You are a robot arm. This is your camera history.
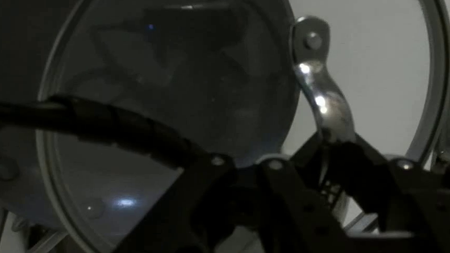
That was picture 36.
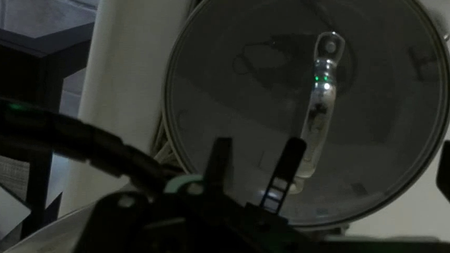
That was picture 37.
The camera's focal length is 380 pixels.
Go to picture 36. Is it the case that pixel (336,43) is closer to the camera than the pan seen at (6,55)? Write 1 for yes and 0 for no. 0
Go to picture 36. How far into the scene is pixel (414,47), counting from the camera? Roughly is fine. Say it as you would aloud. three hundred forty-one millimetres
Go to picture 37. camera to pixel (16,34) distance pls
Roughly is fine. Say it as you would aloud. five hundred seventy-five millimetres
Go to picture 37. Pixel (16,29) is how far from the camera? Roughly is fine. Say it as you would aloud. one thousand two hundred seventy-one millimetres
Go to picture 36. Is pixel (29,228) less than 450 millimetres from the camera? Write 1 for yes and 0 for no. 1
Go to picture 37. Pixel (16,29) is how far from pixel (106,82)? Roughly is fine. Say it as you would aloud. one thousand eighty-two millimetres
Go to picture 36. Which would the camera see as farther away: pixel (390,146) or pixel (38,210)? pixel (390,146)
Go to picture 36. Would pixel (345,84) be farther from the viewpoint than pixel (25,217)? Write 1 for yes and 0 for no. 1
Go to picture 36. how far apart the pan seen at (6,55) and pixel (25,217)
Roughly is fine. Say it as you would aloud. ninety-seven millimetres
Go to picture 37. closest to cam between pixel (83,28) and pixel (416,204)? pixel (416,204)
